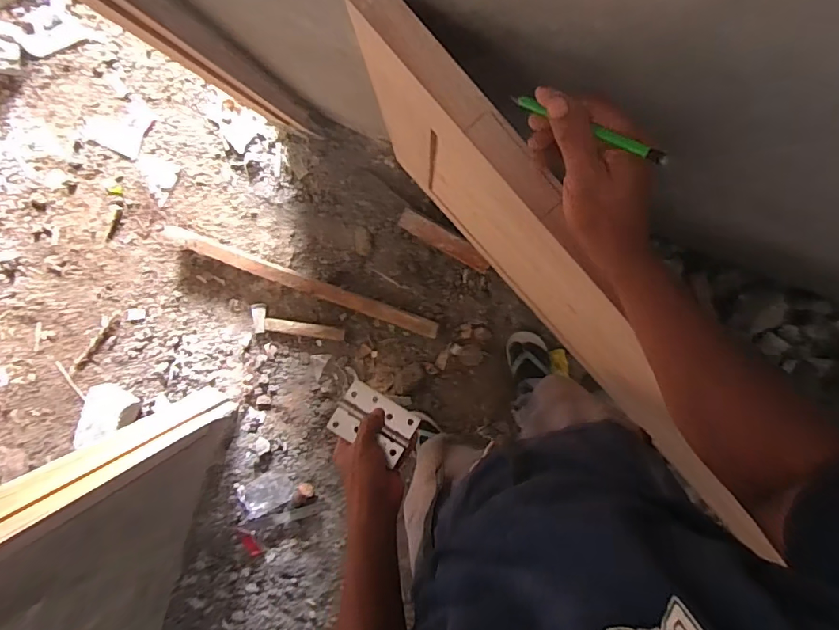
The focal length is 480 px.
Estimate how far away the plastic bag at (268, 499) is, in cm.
146.4
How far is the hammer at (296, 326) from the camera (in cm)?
141.9
